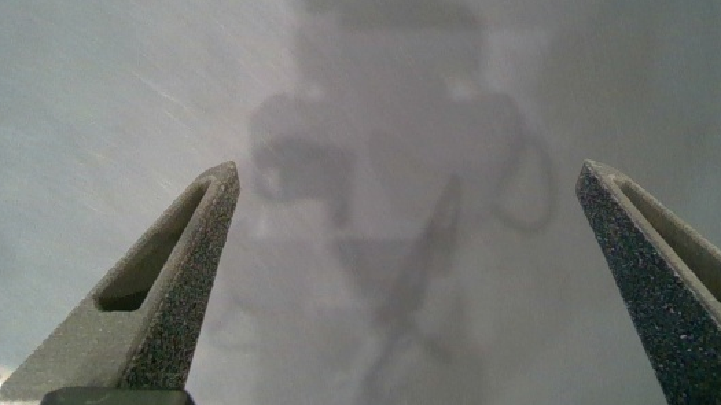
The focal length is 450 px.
Question: How far from the camera would you say the point at column 621, row 154 is? Give it in meters. A rough figure will do. Reply in plain English.
Answer: I'd estimate 0.22 m.

Question: Which has the larger depth value, the point at column 556, row 320 or the point at column 356, row 39? Reply in plain English.
Answer: The point at column 556, row 320, by depth.

Question: The point at column 691, row 365 to the point at column 139, row 273, how far? Give it in meters. A rough figure will do. Reply in plain English.
Answer: The distance is about 0.10 m.

